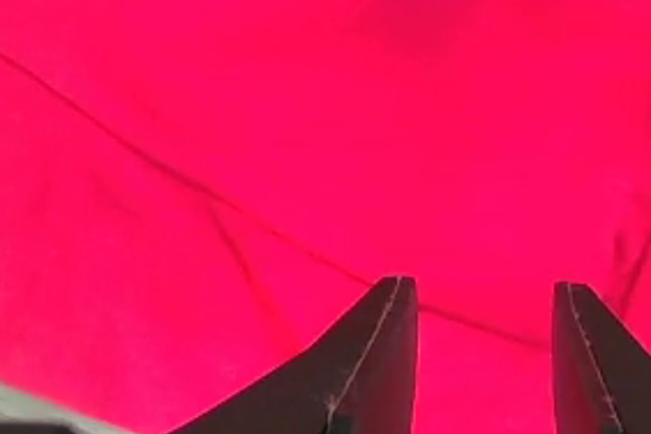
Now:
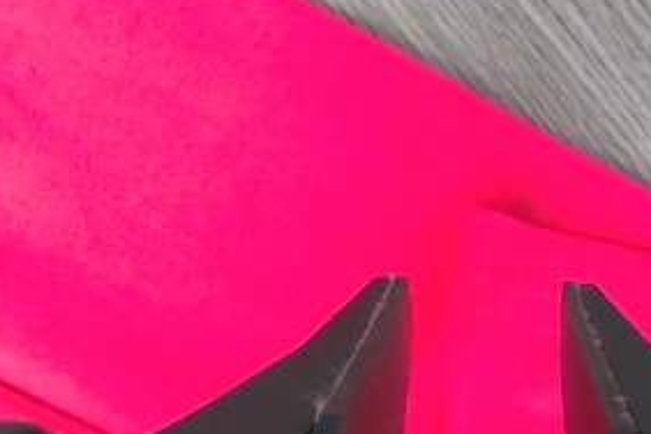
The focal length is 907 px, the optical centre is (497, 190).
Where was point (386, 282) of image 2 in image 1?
on the gripper
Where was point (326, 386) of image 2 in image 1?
on the gripper
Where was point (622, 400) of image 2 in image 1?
on the gripper
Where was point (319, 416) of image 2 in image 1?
on the gripper
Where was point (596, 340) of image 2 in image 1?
on the gripper
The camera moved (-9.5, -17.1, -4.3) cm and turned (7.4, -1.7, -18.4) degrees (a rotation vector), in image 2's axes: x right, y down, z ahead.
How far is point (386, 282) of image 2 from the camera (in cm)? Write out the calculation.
In image 1: it moves with the camera, so can't triangulate
Depth ≈ 13.9 cm
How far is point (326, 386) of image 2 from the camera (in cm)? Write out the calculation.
In image 1: it moves with the camera, so can't triangulate
Depth ≈ 9.4 cm
